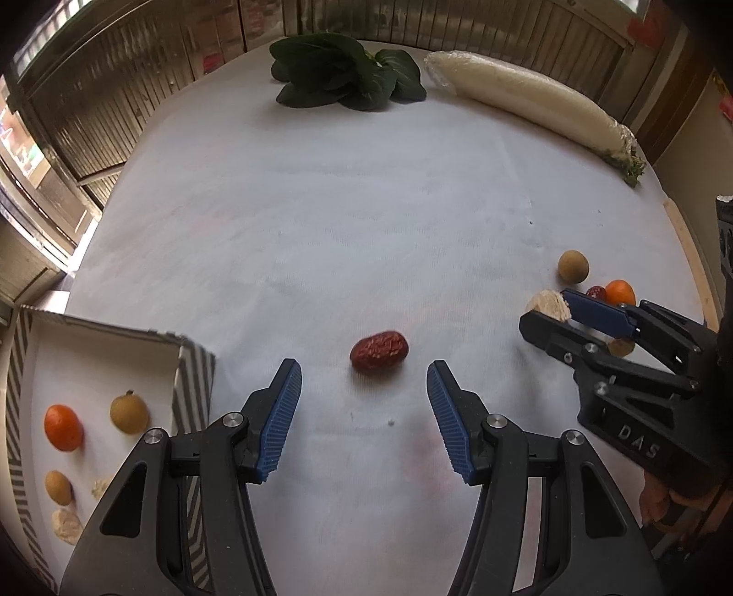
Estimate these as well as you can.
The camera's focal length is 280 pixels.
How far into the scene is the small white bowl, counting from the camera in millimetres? The camera can't see the small white bowl from here.
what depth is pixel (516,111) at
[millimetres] The distance from the camera to pixel (516,111) is 245 mm.
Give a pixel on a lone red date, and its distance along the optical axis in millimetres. (380,350), 130 mm
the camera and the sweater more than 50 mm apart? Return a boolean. I'd need a view that shows the sweater, and this one doesn't.
